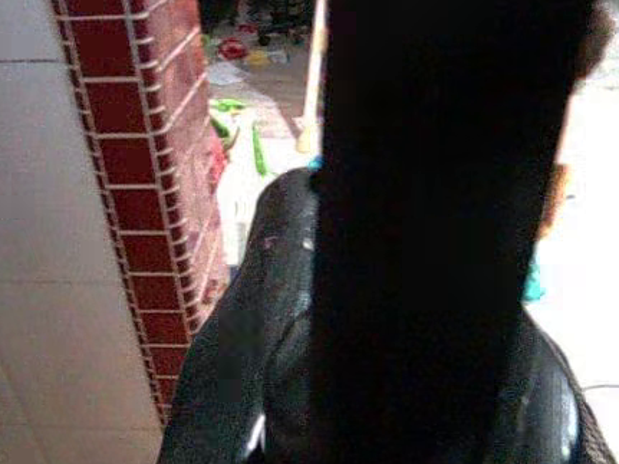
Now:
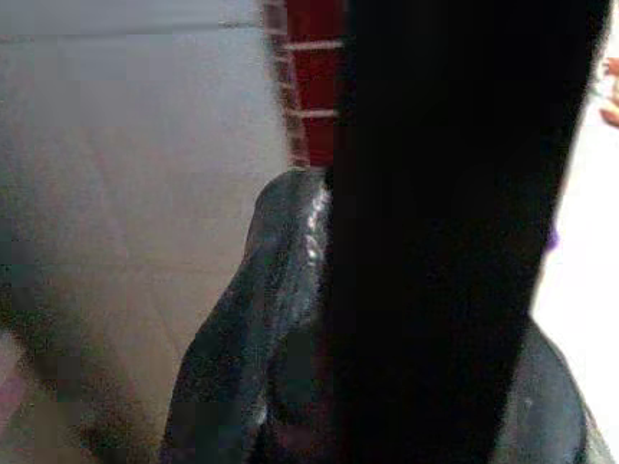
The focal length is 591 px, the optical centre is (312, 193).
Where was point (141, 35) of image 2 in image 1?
out of view
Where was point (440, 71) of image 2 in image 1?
on the gripper
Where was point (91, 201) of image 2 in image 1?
out of view
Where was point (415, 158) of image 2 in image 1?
on the gripper
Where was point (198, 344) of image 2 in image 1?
on the gripper
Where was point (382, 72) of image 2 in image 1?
on the gripper
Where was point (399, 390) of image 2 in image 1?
on the gripper
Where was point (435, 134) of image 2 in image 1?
on the gripper
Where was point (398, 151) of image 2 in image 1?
on the gripper
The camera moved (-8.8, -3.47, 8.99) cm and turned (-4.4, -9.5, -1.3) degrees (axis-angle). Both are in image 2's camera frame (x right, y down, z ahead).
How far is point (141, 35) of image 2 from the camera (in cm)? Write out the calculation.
Same point in image 1: out of view, so can't triangulate
Depth ≈ 42.9 cm
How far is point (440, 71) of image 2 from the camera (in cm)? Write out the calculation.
Same point in image 1: it moves with the camera, so can't triangulate
Depth ≈ 4.3 cm
